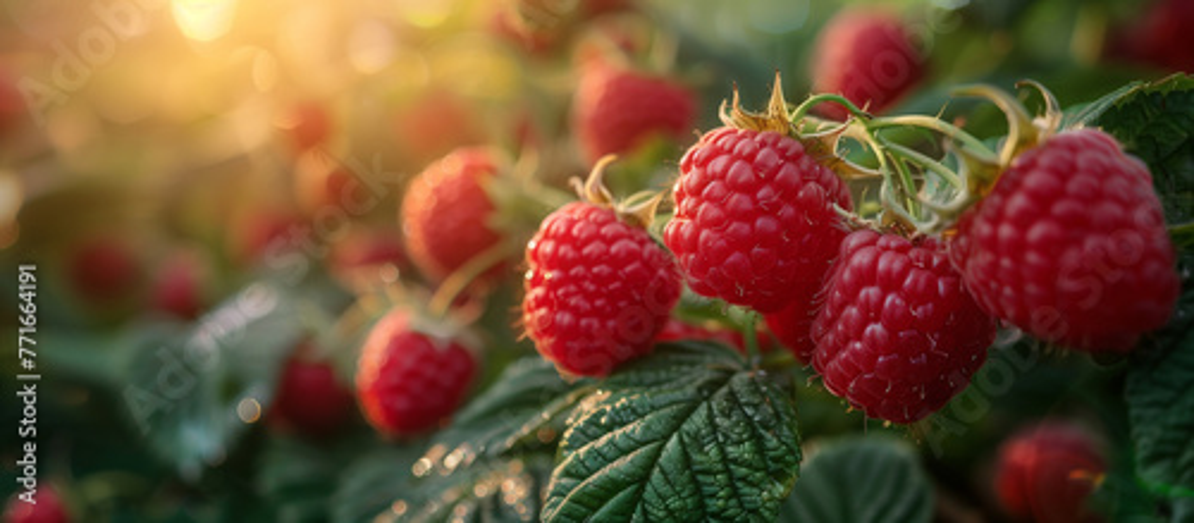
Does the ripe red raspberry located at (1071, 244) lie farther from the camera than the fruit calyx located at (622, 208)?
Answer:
No.
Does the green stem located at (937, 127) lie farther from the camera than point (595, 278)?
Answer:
No.
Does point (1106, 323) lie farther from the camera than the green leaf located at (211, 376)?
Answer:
No.
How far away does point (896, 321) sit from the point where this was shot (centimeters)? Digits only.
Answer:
13.2
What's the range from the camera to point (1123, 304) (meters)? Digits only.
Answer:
0.118
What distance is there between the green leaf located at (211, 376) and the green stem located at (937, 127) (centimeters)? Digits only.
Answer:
16.8
